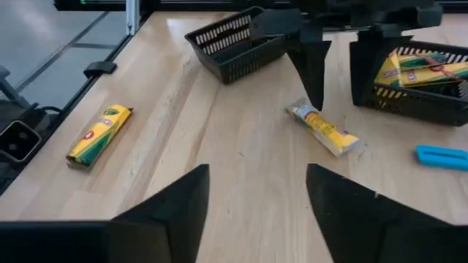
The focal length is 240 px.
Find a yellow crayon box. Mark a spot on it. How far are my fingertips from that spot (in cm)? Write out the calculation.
Where the fingertips would meet: at (258, 173), depth: about 10.9 cm
Yellow crayon box: at (82, 157), depth: about 30.1 cm
Forward = object depth - fingertip depth = 30.1 - 10.9 = 19.2 cm
Right of the fingertips: about -20.6 cm
Down from the fingertips: about 1.2 cm
Distance = sqrt(forward^2 + right^2 + down^2) = sqrt(19.2^2 + (-20.6)^2 + 1.2^2) = 28.2 cm
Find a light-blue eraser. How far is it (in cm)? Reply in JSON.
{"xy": [449, 158], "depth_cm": 26.6}
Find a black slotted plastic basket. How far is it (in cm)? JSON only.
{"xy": [208, 40], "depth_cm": 41.8}
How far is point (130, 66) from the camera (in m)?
0.447
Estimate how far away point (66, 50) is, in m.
2.048
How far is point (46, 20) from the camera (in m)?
2.438
